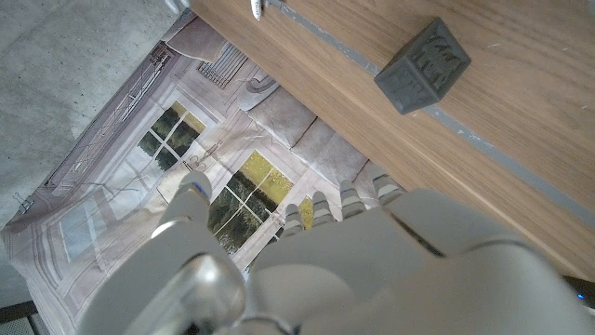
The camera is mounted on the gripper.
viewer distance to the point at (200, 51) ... 28.8 inches.
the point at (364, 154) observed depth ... 21.8 inches.
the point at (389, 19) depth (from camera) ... 9.4 inches.
